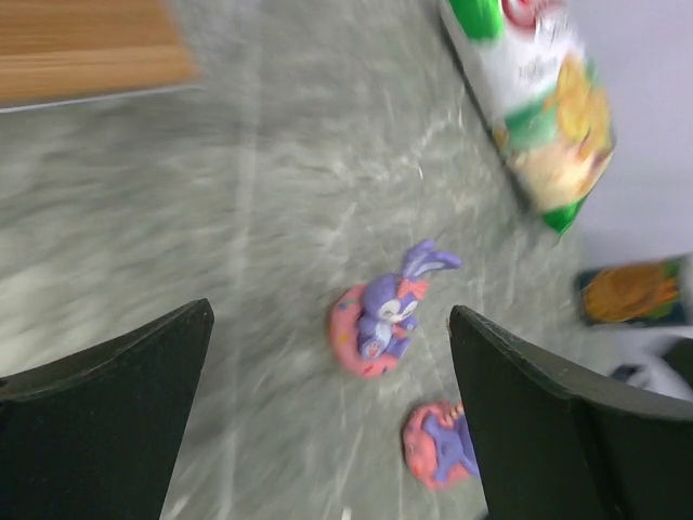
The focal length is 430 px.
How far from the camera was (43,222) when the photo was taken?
195mm

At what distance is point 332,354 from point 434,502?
5.55 inches

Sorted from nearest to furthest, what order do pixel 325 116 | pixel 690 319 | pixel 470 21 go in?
pixel 325 116 → pixel 470 21 → pixel 690 319

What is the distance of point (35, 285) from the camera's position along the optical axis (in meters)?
0.190

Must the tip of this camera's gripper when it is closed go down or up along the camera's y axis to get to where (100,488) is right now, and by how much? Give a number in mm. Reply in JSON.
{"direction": "down", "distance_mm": 28}

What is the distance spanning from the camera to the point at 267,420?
0.801ft

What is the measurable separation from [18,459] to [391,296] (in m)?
0.204

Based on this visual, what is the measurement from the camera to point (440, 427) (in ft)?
0.958

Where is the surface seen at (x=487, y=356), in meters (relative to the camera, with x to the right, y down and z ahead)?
(0.036, 0.024, 0.108)

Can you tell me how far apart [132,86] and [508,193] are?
357 mm

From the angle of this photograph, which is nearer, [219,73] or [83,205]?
[83,205]

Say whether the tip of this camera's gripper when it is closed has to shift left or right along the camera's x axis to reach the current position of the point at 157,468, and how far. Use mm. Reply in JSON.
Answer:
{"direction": "left", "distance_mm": 43}

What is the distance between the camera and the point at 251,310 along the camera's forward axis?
250 mm

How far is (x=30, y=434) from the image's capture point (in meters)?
0.066

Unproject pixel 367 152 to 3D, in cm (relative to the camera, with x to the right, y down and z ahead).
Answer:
(1.7, -8.5, 32.7)

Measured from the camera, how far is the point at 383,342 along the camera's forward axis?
0.871 ft

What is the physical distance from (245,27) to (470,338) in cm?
25.9

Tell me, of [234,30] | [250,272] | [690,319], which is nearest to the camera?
[250,272]

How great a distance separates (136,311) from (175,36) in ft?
0.504

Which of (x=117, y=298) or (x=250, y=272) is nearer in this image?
(x=117, y=298)

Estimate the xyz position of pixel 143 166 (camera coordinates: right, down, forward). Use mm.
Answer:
(-108, -52, 226)

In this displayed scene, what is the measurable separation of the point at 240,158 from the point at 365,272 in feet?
0.379

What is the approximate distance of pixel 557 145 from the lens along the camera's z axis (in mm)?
386

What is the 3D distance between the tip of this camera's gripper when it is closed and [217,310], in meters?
0.111

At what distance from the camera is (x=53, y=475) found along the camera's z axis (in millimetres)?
72

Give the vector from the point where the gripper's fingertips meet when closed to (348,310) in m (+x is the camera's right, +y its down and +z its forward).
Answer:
(0.008, 0.012, 0.118)

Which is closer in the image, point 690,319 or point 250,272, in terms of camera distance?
point 250,272
